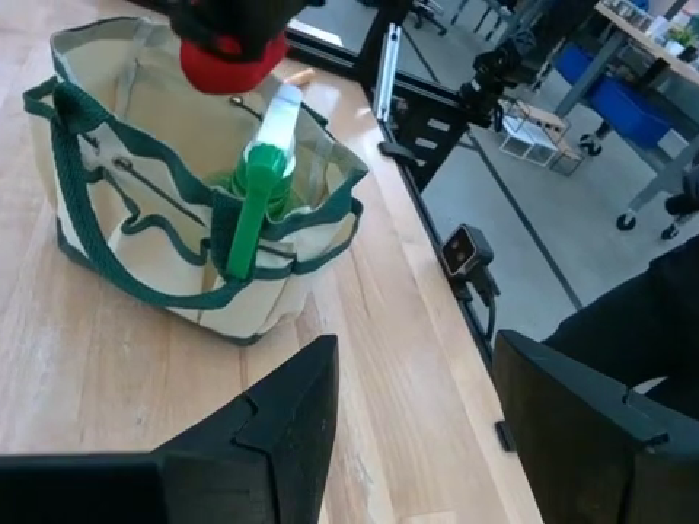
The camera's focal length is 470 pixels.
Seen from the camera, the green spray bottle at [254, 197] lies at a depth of 0.21 m.
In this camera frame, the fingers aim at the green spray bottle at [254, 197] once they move up.
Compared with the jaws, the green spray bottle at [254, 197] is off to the left.
